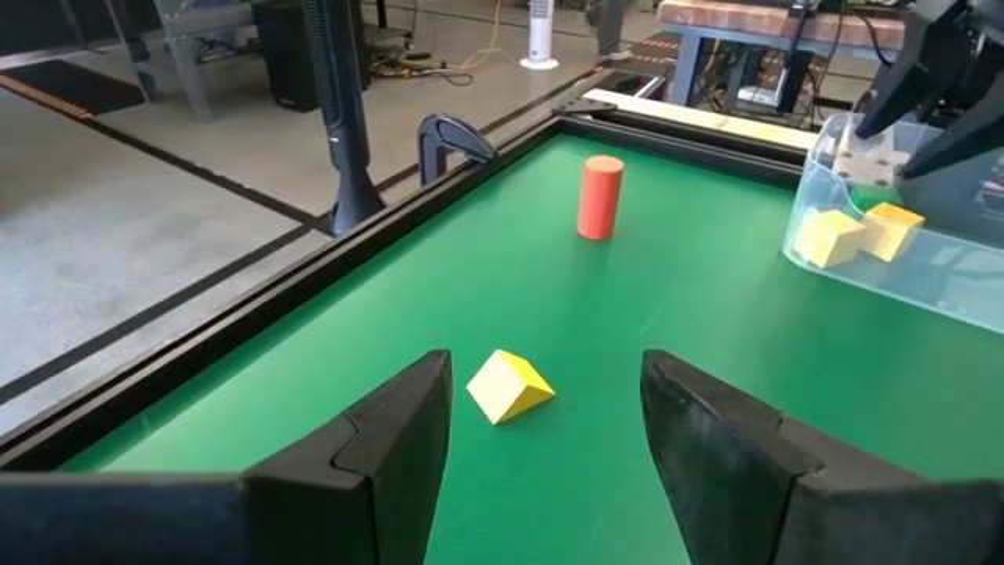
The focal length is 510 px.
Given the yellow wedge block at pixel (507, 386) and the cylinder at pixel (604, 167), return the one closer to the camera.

The yellow wedge block

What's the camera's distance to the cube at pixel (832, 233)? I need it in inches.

13.9 inches

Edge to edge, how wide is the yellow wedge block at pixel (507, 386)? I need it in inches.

1.4 inches

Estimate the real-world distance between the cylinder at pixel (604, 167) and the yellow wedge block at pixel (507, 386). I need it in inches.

7.7 inches

